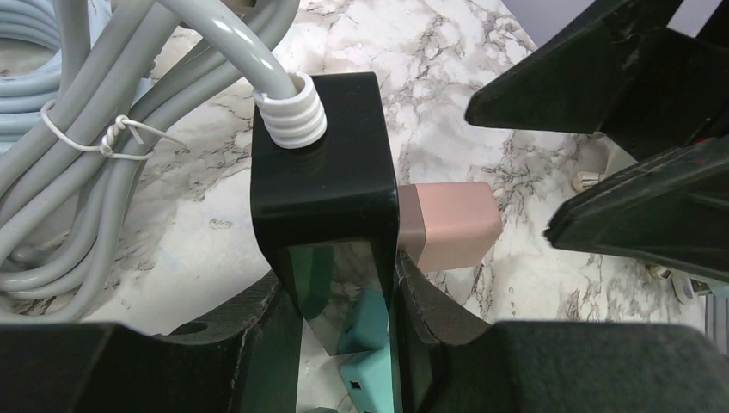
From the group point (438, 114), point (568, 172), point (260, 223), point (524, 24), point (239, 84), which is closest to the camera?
point (260, 223)

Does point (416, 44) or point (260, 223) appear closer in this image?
point (260, 223)

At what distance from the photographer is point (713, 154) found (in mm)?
97

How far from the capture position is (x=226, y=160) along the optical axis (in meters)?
0.23

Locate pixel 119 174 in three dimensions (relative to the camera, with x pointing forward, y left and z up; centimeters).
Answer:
(12.7, 8.6, 1.3)

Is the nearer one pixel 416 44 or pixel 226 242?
pixel 226 242

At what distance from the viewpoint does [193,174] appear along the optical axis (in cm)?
21.5

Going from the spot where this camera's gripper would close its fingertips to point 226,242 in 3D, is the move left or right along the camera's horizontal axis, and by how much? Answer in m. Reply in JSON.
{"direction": "left", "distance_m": 0.073}

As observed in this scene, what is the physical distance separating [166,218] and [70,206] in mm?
42

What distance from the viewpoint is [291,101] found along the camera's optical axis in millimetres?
75

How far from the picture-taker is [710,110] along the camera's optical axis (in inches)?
5.60

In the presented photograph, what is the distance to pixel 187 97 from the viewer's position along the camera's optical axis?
4.45 inches

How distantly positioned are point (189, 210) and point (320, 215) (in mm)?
155

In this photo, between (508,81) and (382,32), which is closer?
(508,81)

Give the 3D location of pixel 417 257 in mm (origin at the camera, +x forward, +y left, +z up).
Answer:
(149, -20, -19)

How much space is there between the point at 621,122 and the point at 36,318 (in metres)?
0.28

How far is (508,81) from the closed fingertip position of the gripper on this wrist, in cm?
9.9

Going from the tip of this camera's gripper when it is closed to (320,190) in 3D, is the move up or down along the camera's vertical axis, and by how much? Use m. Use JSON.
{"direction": "up", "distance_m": 0.023}

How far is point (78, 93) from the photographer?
10.7cm

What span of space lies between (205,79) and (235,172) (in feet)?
0.40

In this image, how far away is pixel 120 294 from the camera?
17.6cm

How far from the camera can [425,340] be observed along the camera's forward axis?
64 millimetres

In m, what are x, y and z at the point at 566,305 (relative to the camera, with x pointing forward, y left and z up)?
(0.350, -0.188, -0.089)

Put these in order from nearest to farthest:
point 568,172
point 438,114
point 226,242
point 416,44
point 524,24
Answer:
point 226,242
point 438,114
point 416,44
point 568,172
point 524,24

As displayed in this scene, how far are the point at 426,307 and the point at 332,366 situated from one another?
5.81 inches

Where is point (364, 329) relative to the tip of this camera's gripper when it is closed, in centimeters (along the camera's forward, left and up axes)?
(0.9, -0.6, -3.2)
